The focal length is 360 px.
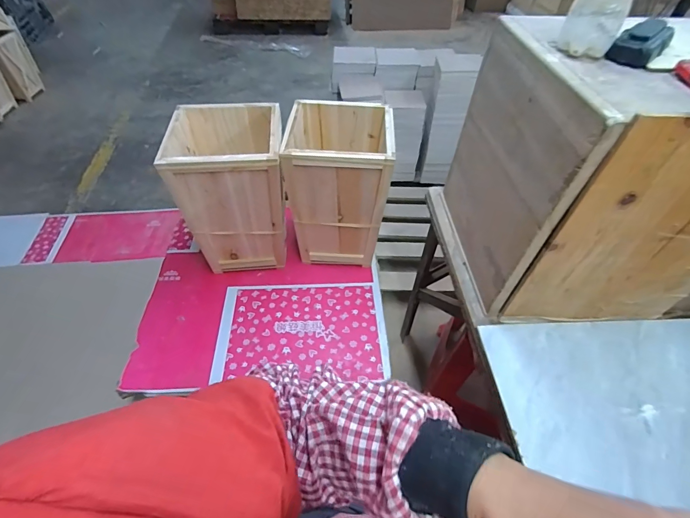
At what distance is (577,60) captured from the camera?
45.8cm

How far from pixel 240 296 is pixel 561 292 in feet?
2.433

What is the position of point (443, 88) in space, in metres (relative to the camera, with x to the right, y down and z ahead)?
(0.418, -0.719, 1.500)

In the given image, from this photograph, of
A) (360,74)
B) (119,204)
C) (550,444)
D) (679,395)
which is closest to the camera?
(550,444)

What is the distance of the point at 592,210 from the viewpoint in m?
0.432

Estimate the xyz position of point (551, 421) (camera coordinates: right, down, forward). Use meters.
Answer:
(0.292, 0.230, 0.504)

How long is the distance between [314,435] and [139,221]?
159.3 centimetres

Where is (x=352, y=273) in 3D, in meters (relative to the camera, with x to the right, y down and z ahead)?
(0.021, 0.041, 1.036)

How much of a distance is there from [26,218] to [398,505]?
6.662ft

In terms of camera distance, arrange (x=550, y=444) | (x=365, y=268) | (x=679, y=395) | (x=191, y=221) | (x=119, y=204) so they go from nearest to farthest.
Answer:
(x=550, y=444), (x=679, y=395), (x=191, y=221), (x=365, y=268), (x=119, y=204)

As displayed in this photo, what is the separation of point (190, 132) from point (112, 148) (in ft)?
5.922

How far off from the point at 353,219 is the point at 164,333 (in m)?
0.548

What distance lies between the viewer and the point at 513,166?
20.80 inches

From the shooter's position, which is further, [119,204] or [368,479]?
[119,204]

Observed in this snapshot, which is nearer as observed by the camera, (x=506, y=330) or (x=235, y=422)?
(x=235, y=422)

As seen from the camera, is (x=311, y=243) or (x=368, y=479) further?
(x=311, y=243)

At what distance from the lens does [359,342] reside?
0.884 metres

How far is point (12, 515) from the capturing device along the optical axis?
0.106 meters

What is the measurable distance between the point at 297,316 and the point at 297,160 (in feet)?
1.310

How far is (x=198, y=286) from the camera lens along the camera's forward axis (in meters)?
0.993

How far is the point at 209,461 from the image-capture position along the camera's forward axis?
0.180 metres

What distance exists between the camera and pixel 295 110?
0.873m

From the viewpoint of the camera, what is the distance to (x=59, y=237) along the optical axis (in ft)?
5.012
